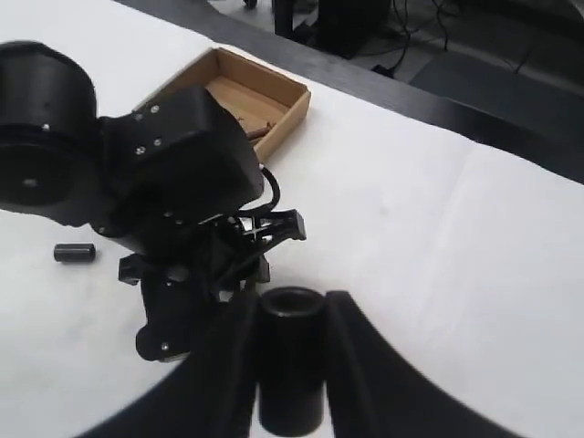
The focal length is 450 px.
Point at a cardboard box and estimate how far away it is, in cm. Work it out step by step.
Pixel: (294, 109)
Edges: (188, 66), (294, 130)
Apparent size = √((294 - 188)² + (130 - 66)²) = 124 px
Actual size ≈ 16.0 cm
Depth = focal length × actual size / apparent size = 450 × 16.0 / 124 = 58.1 cm
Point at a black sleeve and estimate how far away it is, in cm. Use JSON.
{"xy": [292, 375], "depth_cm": 10.6}
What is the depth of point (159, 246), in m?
0.285
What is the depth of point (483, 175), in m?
0.536
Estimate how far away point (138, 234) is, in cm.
26.8
